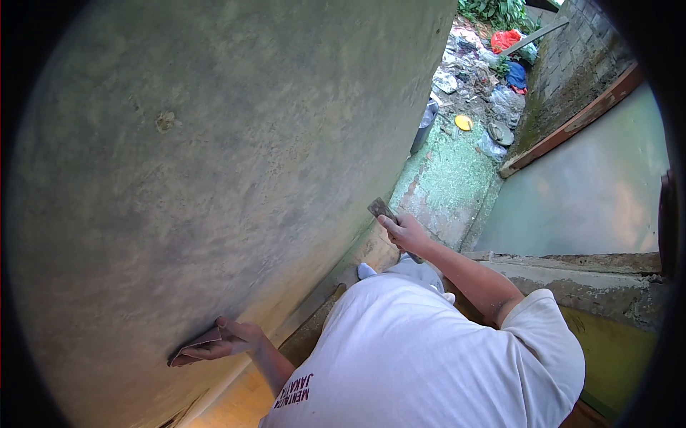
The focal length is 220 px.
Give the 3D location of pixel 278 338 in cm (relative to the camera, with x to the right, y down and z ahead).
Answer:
(-48.1, 87.8, 148.5)

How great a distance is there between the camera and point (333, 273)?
56.33 inches

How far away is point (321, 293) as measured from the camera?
147.9 cm

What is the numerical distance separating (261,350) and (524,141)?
1744 millimetres

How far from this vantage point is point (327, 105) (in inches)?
5.87

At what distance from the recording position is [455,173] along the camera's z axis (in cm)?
141.5

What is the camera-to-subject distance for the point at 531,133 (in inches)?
36.43

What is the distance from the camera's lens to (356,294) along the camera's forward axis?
0.398 meters

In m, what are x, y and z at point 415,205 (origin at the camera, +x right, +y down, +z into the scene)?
(0.504, -0.129, 1.427)

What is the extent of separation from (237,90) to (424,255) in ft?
1.402

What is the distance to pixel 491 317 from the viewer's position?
1.037ft

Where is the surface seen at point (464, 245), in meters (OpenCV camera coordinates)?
(0.852, 0.146, 1.342)

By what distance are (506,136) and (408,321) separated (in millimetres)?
1805

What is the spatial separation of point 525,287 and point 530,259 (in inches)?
5.19

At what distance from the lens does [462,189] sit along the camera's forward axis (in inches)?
54.99

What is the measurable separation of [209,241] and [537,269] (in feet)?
2.797

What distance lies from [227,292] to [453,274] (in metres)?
0.387

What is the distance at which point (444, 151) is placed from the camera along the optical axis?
4.756ft

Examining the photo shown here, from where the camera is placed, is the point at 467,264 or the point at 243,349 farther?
the point at 467,264
